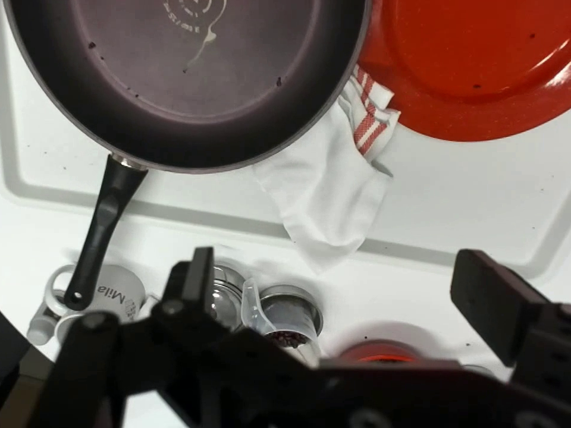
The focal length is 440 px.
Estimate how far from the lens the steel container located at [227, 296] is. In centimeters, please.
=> 55 cm
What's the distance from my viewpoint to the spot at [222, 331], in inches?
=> 4 in
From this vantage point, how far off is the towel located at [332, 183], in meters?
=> 0.48 m
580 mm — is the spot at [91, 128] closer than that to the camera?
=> yes
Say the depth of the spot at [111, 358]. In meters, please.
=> 0.09 m
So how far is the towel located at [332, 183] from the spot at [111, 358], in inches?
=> 16 in
